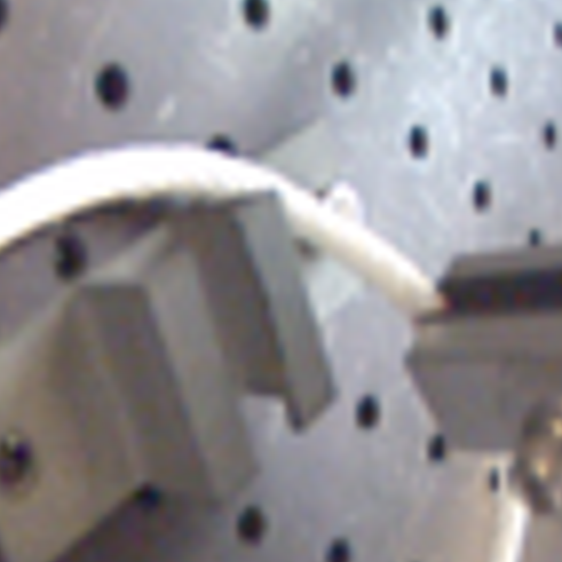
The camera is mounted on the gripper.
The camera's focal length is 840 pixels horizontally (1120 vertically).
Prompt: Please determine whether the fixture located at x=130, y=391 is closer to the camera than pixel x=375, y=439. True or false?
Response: True

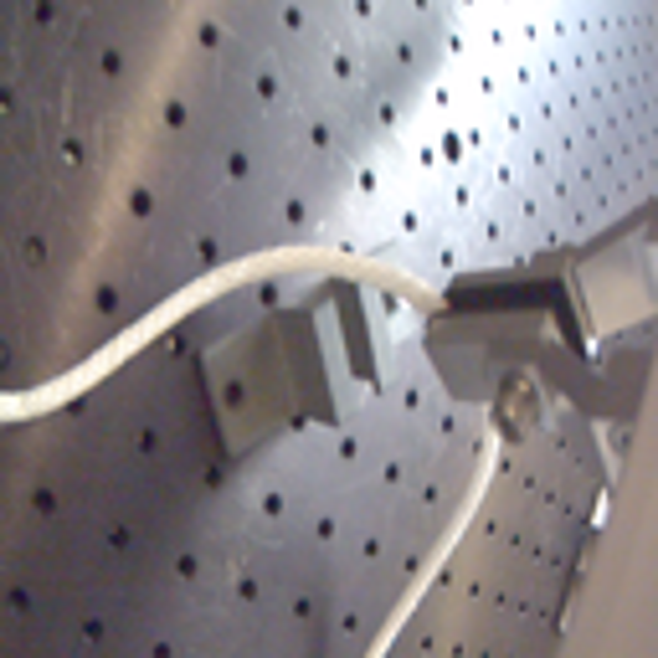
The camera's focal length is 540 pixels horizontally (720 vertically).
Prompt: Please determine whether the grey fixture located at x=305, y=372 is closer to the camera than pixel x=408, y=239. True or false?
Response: True

